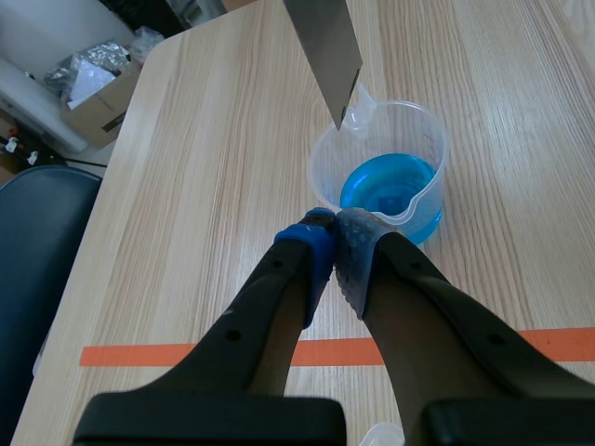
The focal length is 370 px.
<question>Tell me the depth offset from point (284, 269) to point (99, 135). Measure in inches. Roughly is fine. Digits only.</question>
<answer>76</answer>
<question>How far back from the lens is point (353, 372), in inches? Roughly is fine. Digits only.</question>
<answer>11</answer>
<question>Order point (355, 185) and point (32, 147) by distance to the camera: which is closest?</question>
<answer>point (355, 185)</answer>
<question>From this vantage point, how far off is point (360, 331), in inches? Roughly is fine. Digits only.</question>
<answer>11</answer>
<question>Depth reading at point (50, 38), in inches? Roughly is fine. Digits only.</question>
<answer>75</answer>
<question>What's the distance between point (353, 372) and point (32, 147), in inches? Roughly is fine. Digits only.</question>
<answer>91</answer>
